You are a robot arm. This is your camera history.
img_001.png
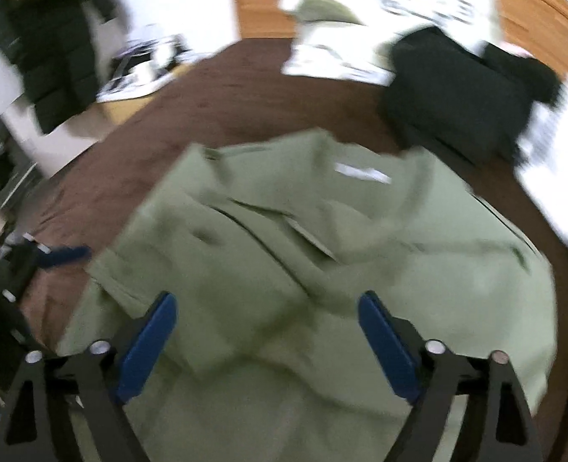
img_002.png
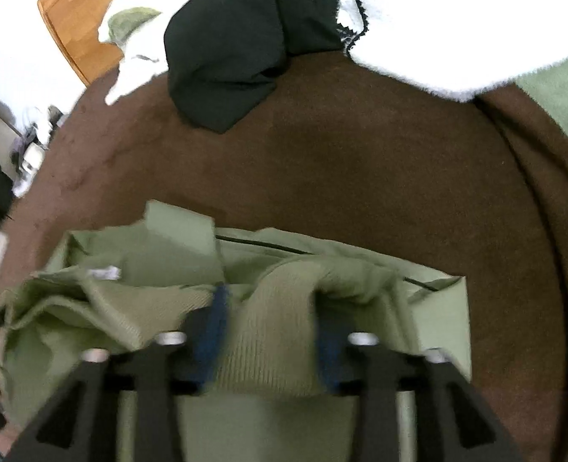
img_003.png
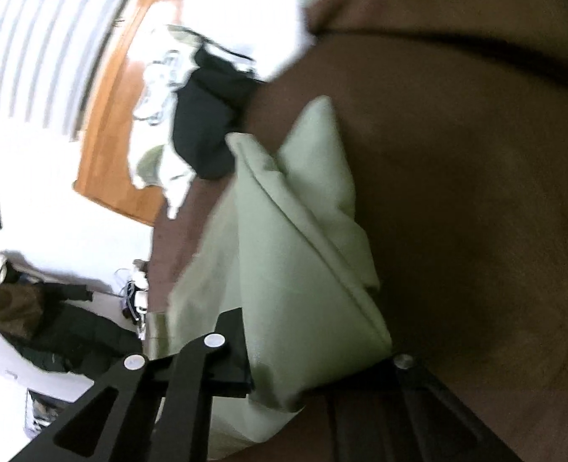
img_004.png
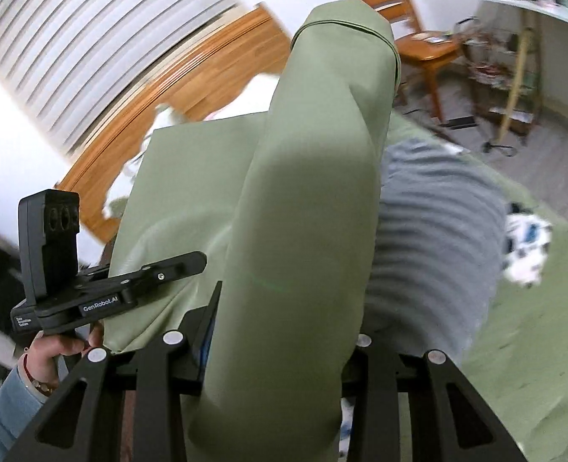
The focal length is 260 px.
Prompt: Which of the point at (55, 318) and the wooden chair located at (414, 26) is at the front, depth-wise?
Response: point at (55, 318)

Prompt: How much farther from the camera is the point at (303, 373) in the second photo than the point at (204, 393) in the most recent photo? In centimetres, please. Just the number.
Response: 2.3

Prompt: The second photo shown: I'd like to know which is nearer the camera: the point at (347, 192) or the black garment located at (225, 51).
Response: point at (347, 192)

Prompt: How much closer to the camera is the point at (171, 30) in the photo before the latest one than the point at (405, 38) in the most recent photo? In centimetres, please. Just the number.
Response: 40.9

